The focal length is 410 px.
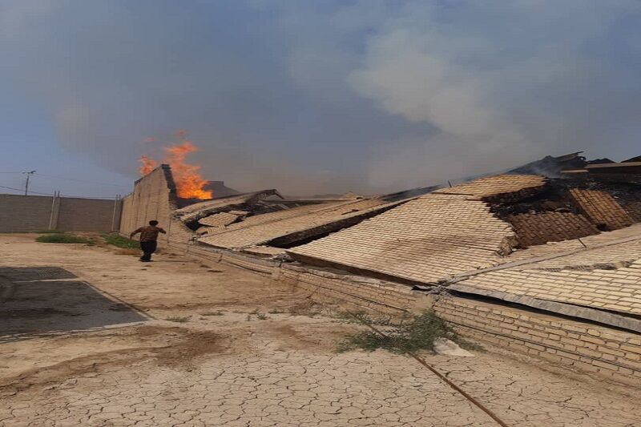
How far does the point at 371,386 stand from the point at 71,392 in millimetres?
2564

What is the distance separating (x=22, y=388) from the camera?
11.1ft

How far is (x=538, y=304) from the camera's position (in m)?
4.68

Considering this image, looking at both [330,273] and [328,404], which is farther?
[330,273]

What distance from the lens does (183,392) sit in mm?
3480

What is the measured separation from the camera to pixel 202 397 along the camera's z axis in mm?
3391

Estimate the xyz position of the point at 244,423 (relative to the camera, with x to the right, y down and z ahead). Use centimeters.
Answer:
(-56, 154, 299)

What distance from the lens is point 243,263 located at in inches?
446

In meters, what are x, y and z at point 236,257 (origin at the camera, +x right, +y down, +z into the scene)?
(-2.44, 1.28, 11.85)

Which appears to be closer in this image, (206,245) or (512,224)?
(512,224)

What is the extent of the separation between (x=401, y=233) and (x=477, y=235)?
1.91 metres

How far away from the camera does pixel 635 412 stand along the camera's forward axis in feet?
11.0

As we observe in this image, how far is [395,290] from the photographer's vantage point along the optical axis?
21.5 feet

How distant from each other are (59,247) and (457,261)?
1747cm

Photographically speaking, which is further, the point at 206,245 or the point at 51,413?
the point at 206,245

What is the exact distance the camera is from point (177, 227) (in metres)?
18.0

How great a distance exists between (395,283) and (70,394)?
4.79 m

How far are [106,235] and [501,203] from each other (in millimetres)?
25547

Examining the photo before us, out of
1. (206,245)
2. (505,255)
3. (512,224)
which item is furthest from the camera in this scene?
(206,245)

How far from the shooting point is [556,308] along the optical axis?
4.48 meters

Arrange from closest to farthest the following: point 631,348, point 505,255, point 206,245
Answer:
point 631,348
point 505,255
point 206,245

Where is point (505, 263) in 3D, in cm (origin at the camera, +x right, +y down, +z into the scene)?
(291, 78, 642)

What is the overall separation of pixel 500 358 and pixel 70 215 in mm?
33476
